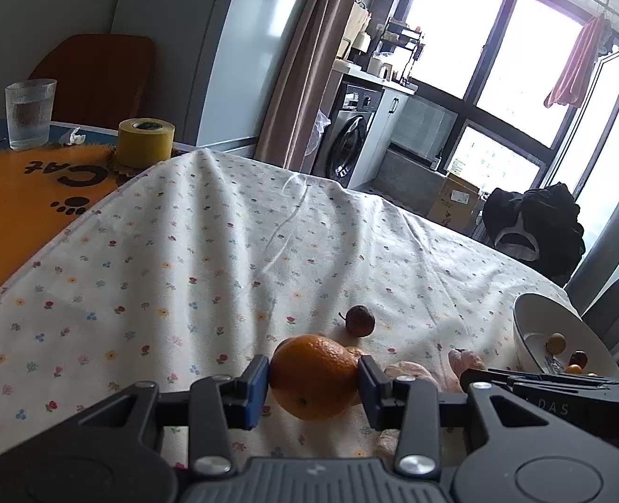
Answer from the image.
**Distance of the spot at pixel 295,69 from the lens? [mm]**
1085 mm

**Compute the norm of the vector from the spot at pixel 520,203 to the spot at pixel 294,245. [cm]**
113.3 cm

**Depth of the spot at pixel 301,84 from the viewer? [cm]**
111.3 cm

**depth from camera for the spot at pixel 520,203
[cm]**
113.6 cm

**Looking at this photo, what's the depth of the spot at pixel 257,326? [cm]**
24.9 cm

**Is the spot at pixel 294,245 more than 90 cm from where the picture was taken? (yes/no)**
No

